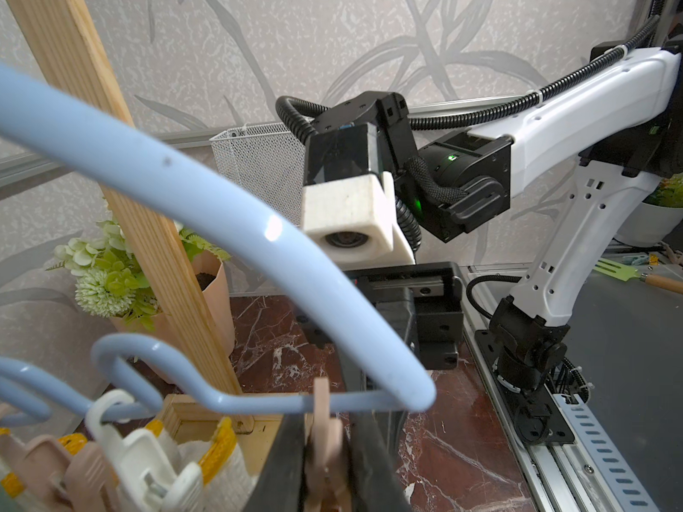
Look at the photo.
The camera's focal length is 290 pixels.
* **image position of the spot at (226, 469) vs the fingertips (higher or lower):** lower
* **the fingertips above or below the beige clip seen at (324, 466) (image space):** above
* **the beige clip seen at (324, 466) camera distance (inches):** 2.6
